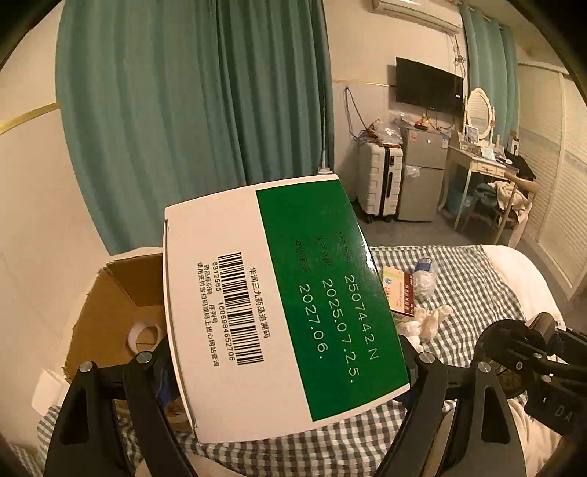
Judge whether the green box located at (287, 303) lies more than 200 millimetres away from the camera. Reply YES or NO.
NO
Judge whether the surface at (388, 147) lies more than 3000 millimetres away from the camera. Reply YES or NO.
NO
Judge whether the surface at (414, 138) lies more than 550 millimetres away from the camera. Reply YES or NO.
YES
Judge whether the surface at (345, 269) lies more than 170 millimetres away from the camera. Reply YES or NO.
NO
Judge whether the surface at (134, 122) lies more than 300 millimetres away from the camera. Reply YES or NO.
YES
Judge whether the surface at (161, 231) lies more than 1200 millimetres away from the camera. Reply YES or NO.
NO
